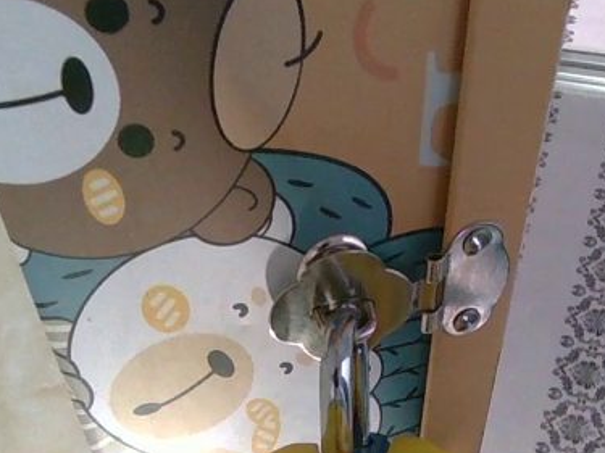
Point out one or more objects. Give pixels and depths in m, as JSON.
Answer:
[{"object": "padlock", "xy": [344, 395], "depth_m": 0.086}, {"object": "small silver clasp", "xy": [465, 281], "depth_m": 0.094}, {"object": "flat box", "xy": [162, 99], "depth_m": 0.089}]

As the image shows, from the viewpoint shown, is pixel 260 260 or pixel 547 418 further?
pixel 547 418

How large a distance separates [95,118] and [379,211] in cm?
4.3

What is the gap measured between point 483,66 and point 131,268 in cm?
6.2

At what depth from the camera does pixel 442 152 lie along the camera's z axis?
0.089m

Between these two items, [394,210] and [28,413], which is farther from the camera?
[28,413]

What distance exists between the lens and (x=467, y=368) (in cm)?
10.6

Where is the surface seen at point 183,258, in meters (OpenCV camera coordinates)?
(-0.019, 0.005, 0.103)

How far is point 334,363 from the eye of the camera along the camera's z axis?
0.089 m

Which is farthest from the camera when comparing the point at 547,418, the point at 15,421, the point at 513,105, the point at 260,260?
the point at 547,418

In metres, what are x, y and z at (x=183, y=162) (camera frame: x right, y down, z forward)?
(-0.017, -0.009, 0.094)

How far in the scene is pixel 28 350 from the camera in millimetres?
198

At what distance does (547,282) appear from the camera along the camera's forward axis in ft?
2.321

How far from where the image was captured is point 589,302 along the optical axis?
0.686 metres

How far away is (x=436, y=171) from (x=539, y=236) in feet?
2.257

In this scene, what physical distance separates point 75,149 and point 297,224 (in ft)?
0.112

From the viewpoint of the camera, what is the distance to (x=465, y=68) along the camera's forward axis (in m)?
0.080

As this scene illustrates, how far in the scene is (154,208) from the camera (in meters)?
0.098
